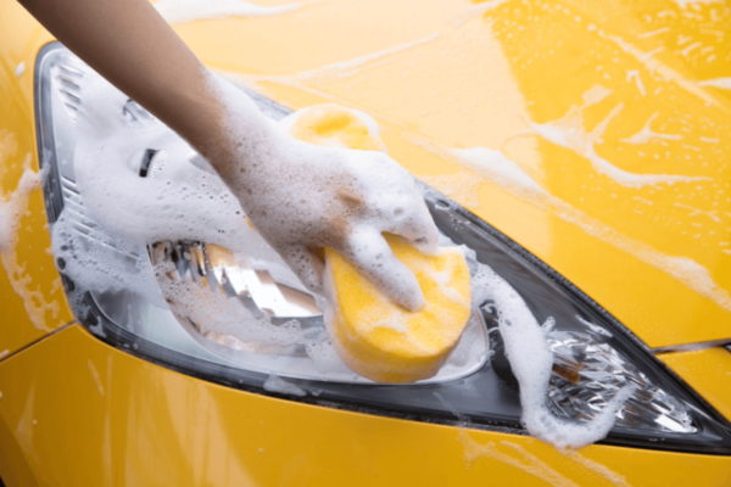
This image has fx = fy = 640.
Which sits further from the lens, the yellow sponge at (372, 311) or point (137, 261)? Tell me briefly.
Looks like point (137, 261).
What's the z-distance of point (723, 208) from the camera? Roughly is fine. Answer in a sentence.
It's roughly 18 in from the lens.
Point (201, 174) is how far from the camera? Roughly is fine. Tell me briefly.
Estimated at 19 in.
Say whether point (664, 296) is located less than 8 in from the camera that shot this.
no
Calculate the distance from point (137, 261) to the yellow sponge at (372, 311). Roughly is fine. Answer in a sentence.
I get 8 in.
